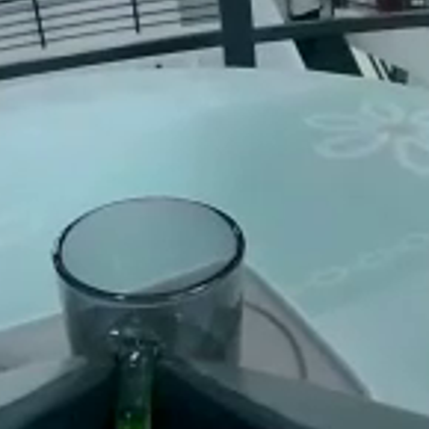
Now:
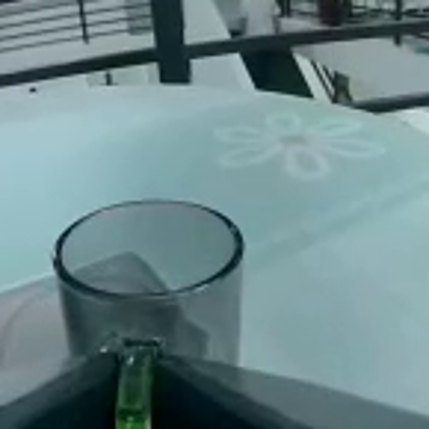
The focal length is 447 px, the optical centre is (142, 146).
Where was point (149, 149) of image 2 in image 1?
[231, 135]
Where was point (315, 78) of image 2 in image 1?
[371, 70]
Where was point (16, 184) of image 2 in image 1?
[79, 172]
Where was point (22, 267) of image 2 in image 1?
hidden
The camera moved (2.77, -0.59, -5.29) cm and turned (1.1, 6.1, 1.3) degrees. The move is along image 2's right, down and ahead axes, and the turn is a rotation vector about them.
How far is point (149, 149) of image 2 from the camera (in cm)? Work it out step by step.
In image 1: (231, 135)
Lens distortion: small
Corrected for the turn = (231, 135) rotated by (-1.1, -6.1, -1.3) degrees = (182, 142)
Parallax in x = 182 - 149 = 33 px
Pixels from centre = 182 - 142 = 40 px
Depth = (focal length * move right - pixels from centre * move ahead) / parallax = (447 * 2.77 - 40 * (-5.29)) / 33 = (1238.19 - (-211.6)) / 33 = 1449.79 / 33 = 43.9 cm
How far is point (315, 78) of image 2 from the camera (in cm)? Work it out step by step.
In image 1: (371, 70)
Lens distortion: too large to triangulate
Depth by eye: about 497.8 cm
